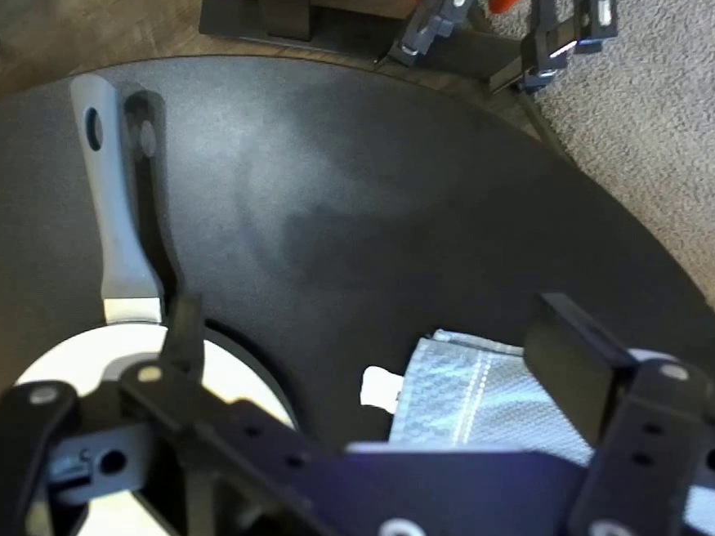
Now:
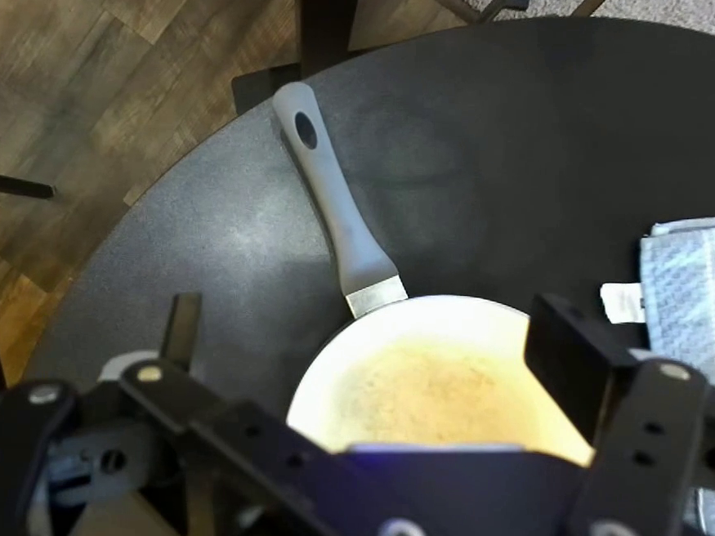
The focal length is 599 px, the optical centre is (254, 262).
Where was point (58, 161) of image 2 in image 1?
[10, 12]
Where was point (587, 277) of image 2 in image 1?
[357, 354]
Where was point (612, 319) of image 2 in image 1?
[364, 400]
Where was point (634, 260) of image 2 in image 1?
[407, 354]
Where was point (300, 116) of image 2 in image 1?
[92, 112]
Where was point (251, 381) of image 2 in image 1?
[17, 335]
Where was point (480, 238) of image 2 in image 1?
[274, 281]
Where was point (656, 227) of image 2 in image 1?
[439, 332]
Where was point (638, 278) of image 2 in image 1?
[403, 372]
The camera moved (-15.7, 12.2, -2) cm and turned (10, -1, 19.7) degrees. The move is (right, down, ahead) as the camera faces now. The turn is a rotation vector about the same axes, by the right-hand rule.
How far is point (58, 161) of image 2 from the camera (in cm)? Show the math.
Same point in image 1: (10, 12)
Lens distortion: small
With the camera's turn undone = (10, 12) rotated by (-10, 1, -19.7) degrees = (-17, 215)
Shift in x = -17 - 58 = -75 px
Pixels from centre = -17 - 254 = -271 px
Depth = (focal length * move right - pixels from centre * move ahead) / shift = (599 * (-15.7) - (-271) * (-2)) / (-75) = (-9404.3 - 542) / (-75) = -9946.3 / (-75) = 132.6 cm
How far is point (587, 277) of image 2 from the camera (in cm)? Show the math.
Same point in image 1: (357, 354)
Lens distortion: small
With the camera's turn undone = (357, 354) rotated by (-10, 1, -19.7) degrees = (416, 419)
Shift in x = 416 - 587 = -171 px
Pixels from centre = 416 - 254 = 162 px
Depth = (focal length * move right - pixels from centre * move ahead) / shift = (599 * (-15.7) - 162 * (-2)) / (-171) = (-9404.3 - (-324)) / (-171) = -9080.3 / (-171) = 53.1 cm
